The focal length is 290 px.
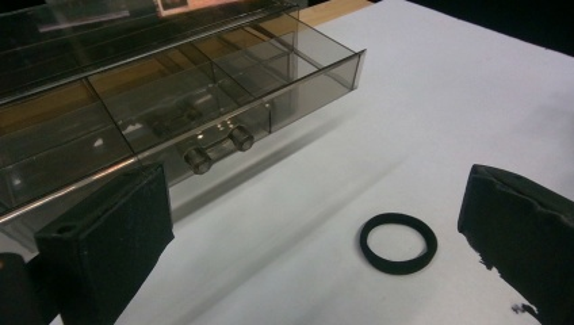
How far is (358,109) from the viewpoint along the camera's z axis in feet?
1.00

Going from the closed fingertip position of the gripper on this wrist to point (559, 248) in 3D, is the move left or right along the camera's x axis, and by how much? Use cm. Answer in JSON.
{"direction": "right", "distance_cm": 4.6}

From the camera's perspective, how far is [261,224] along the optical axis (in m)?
0.22

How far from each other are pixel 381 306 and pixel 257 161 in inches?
5.70

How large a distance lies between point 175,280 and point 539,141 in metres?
0.34

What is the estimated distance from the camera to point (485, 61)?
0.37 m

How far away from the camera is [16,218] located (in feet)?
0.36

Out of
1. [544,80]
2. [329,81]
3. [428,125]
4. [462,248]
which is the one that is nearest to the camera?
[329,81]

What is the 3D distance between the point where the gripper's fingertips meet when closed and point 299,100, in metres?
0.08

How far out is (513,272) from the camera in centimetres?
7.0

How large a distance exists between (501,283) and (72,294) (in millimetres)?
231

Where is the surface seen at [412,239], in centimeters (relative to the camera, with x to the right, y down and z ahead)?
(8.9, 5.4, 20.9)

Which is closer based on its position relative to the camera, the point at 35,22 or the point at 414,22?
the point at 35,22

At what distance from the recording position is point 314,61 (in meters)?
0.22

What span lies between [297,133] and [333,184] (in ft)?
0.22

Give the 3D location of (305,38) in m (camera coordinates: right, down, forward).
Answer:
(0.014, -0.094, 0.222)

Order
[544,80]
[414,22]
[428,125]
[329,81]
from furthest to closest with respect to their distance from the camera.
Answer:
1. [414,22]
2. [544,80]
3. [428,125]
4. [329,81]

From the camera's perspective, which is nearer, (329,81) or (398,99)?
(329,81)

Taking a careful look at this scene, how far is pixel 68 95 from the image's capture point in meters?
0.17

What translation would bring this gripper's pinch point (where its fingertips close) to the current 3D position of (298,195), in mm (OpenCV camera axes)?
(-1, 19, 120)

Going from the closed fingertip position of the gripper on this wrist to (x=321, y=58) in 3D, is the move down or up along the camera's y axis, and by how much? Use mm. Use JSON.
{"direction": "up", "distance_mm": 83}

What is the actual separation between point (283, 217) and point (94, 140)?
133 mm

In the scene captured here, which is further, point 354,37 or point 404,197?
point 354,37

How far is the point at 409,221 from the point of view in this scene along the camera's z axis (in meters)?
0.21

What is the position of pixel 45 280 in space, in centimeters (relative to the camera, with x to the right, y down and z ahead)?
(-4.7, 2.3, 5.6)

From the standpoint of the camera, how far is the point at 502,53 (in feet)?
1.27

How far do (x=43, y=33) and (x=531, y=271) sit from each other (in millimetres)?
299
